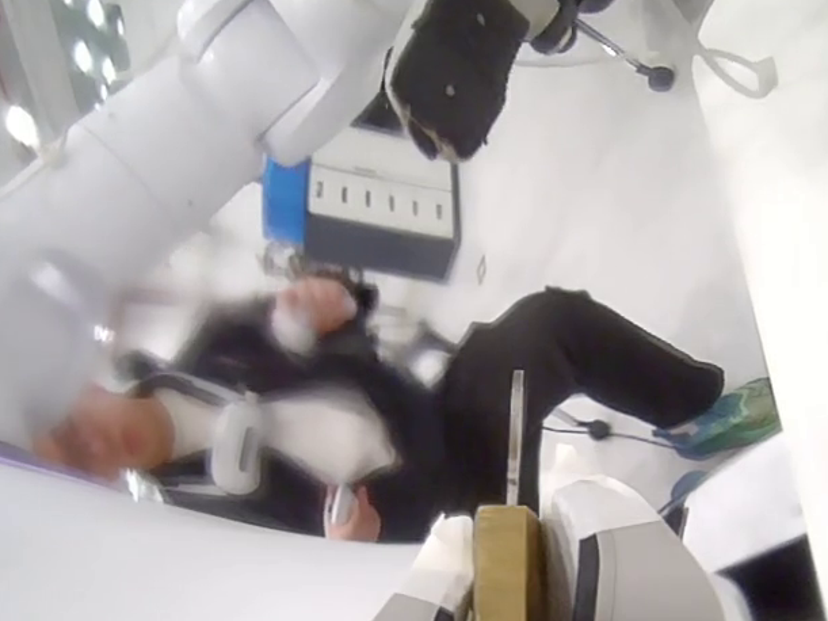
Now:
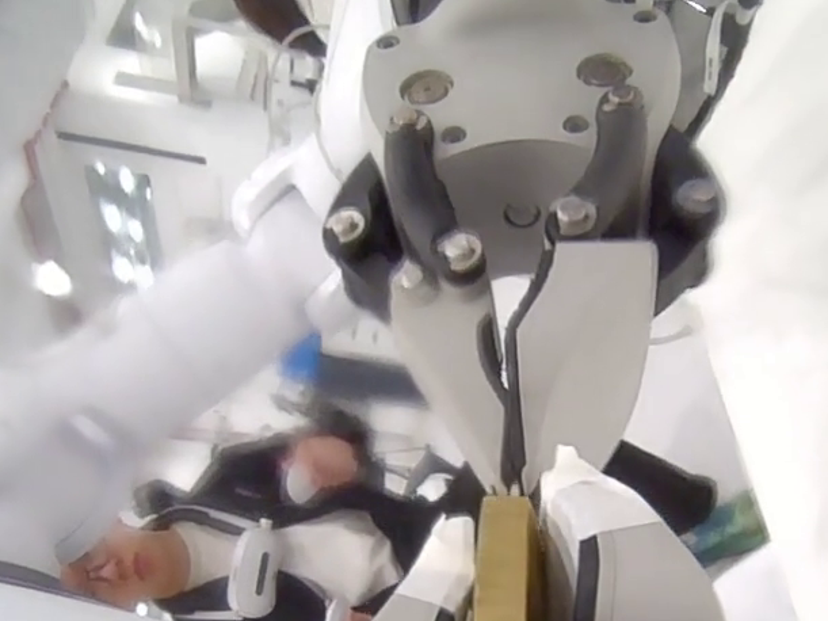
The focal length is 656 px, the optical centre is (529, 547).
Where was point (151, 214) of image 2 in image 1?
[123, 51]
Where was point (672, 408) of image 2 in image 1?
[682, 287]
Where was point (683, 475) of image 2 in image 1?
[688, 361]
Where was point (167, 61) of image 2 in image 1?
out of view
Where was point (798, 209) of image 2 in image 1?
out of view
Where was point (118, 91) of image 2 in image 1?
out of view
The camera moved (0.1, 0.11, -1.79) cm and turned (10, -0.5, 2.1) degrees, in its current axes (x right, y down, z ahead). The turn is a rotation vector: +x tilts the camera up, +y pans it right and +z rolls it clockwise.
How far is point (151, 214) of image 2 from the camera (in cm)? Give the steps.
In image 1: (123, 51)
Lens distortion: too large to triangulate
Depth by eye ≈ 454.4 cm
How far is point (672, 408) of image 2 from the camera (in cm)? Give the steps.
In image 1: (682, 287)
Lens distortion: small
With the camera's turn undone = (682, 287) rotated by (-10, 0.5, -2.1) degrees = (673, 407)
Shift in x = 673 - 672 = 1 px, too small to triangulate
Depth by eye ≈ 165.2 cm
